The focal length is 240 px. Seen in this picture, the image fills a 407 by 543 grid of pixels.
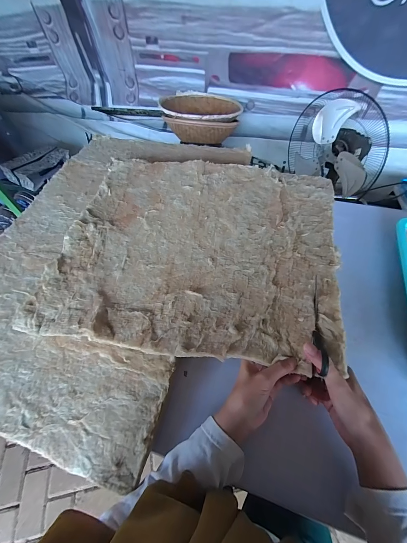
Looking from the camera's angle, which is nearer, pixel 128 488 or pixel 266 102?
pixel 128 488

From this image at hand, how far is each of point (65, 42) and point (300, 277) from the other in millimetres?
1957

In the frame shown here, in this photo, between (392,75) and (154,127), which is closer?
(392,75)

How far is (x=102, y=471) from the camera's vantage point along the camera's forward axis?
0.328 metres

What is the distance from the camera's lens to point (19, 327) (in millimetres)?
420

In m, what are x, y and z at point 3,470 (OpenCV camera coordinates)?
(-0.819, 0.812, 0.973)

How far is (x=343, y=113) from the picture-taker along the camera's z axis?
87.3 cm

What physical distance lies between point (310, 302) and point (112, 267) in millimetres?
366

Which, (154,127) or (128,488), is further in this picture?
(154,127)

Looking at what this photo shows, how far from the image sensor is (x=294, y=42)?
3.572 feet

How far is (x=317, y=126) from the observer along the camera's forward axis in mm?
943

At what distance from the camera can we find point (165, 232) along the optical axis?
0.508m

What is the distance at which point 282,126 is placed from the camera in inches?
51.67

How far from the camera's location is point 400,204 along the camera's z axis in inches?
42.57

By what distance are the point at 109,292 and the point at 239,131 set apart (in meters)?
1.298

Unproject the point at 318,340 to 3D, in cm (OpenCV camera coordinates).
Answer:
(16.4, 9.8, 33.8)

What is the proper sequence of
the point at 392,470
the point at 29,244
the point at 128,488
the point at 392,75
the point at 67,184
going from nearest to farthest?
the point at 392,470, the point at 128,488, the point at 29,244, the point at 67,184, the point at 392,75

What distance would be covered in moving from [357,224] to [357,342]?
11.81 inches

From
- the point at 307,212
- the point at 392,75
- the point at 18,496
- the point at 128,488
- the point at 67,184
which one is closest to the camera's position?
the point at 128,488

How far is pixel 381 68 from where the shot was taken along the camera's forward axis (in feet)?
3.523

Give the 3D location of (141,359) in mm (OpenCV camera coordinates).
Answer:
(-103, 147, 397)

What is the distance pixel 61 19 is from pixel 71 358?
1883 millimetres

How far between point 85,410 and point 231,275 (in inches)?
12.51
